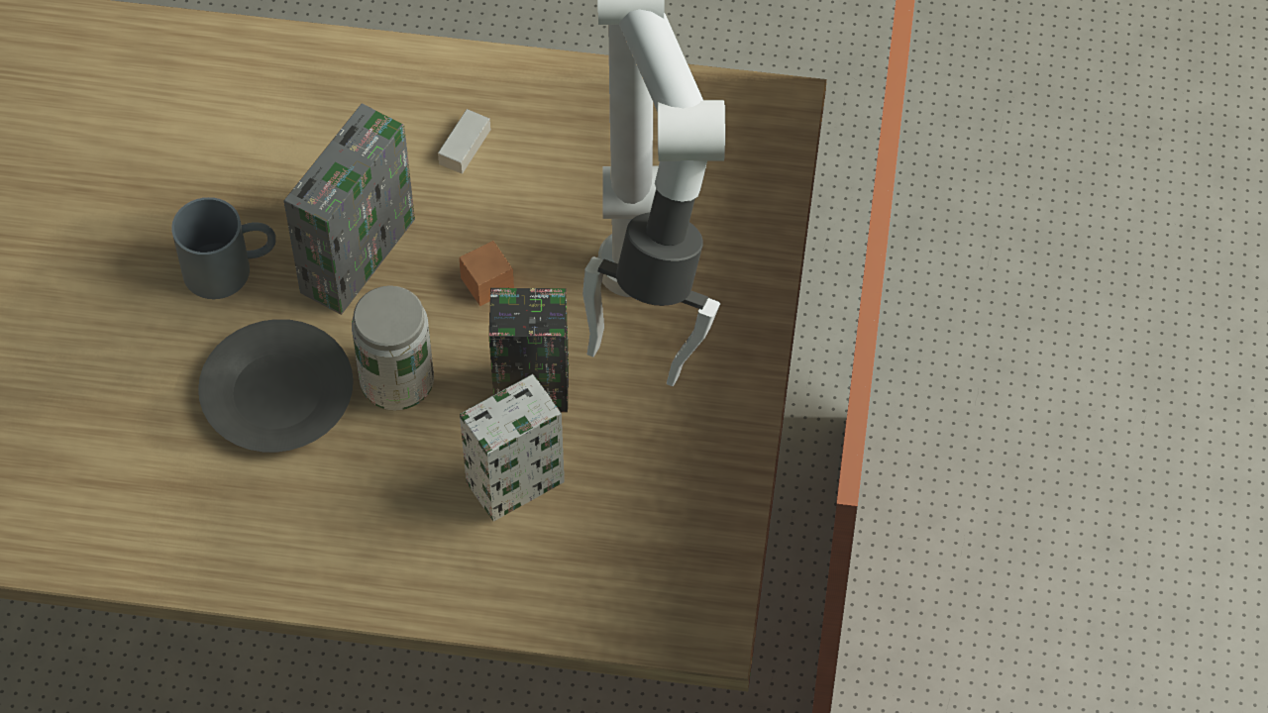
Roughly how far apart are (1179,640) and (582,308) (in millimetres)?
1171

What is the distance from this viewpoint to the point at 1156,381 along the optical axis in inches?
176.45

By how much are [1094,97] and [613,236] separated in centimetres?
146.3

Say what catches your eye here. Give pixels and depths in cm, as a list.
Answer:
- cube (485, 271): 353.7 cm

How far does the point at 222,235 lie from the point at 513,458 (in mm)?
508

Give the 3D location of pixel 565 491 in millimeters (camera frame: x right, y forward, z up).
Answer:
(-78, 3440, -153)

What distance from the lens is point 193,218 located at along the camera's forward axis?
355.1 centimetres

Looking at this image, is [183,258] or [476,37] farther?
[476,37]

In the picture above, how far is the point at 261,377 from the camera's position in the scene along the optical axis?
11.524 feet

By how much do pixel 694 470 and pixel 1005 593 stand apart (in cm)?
98.6

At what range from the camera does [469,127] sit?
144.42 inches

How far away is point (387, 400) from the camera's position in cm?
347.0

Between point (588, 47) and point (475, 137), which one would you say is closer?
point (475, 137)

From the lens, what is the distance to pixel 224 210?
11.618ft

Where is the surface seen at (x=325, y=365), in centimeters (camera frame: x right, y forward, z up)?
(-35.6, 351.4, -1.1)

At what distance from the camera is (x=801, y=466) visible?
4409 mm

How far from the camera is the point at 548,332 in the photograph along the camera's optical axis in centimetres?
335.2

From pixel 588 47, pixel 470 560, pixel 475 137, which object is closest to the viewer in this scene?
pixel 470 560
